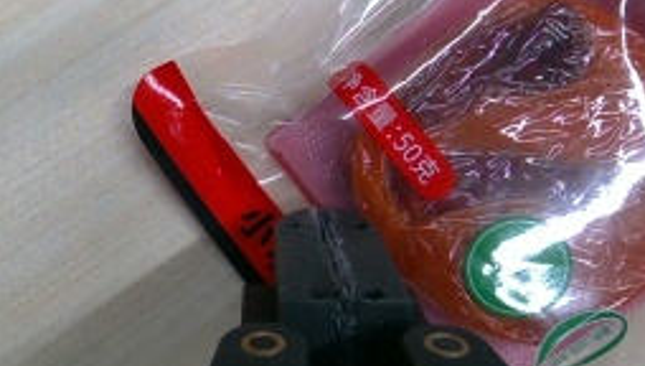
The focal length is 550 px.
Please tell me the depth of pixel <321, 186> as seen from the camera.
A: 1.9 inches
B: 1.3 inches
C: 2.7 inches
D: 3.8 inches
D: 3.8 inches
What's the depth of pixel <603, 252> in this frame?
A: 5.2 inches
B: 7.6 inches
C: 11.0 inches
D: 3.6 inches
D: 3.6 inches
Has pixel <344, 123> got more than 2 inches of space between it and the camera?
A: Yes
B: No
A: Yes
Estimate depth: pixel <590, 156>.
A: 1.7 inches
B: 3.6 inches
B: 3.6 inches
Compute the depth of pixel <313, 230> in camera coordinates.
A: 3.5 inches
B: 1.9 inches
A: 3.5 inches
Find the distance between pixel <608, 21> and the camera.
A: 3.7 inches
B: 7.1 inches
A: 3.7 inches
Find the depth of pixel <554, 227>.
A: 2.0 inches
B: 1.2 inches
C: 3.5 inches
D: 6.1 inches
C: 3.5 inches
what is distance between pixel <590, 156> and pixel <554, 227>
0.5 inches
